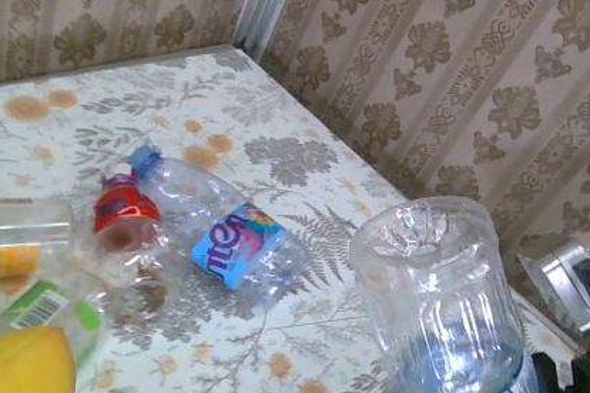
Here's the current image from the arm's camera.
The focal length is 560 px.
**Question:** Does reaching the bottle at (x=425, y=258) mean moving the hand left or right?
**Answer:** right

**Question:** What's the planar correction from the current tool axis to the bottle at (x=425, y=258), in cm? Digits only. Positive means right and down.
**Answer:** [3.3, 6.6]

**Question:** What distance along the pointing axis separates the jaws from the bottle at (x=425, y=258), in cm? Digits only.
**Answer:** 11.2

